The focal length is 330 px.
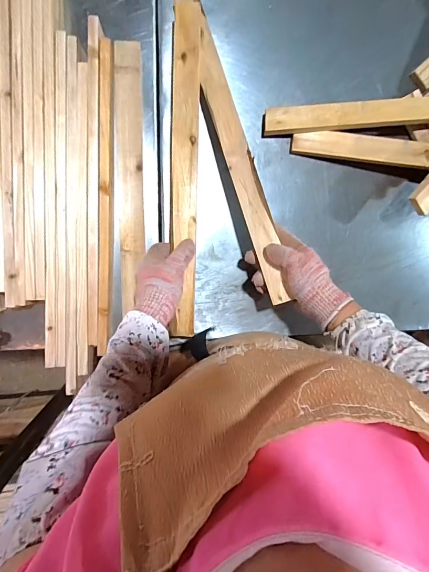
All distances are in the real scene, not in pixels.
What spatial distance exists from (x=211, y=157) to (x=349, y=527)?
522mm

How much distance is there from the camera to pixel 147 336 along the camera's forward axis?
0.426 meters

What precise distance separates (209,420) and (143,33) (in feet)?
1.908

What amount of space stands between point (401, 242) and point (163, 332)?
472mm

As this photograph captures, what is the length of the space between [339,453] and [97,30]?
1.966 feet

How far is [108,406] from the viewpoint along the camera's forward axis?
0.371m

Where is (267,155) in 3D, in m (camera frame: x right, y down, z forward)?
(0.091, -0.226, 0.564)

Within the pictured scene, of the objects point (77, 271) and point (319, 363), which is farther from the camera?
point (77, 271)

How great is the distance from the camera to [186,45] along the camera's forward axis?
0.486 meters

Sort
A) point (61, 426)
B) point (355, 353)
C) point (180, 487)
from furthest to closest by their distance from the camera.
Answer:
point (355, 353) > point (61, 426) > point (180, 487)

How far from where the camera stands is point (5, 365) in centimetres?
120.5

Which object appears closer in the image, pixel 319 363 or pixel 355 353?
pixel 319 363

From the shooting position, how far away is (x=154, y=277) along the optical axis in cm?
45.5

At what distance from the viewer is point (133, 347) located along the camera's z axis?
41.7 centimetres

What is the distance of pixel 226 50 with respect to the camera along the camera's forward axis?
54.3 cm

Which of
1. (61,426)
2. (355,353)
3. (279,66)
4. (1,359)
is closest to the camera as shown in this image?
(61,426)

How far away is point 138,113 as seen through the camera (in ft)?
1.707

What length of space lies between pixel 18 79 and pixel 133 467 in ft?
1.771

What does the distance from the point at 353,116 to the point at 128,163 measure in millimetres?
378

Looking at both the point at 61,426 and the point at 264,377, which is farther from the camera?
the point at 61,426

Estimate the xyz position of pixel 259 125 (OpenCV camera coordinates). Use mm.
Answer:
(77, -275, 558)

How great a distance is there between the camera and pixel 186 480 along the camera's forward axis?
0.613 ft

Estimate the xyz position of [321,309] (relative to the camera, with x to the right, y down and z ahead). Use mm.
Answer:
(148, 32, 454)
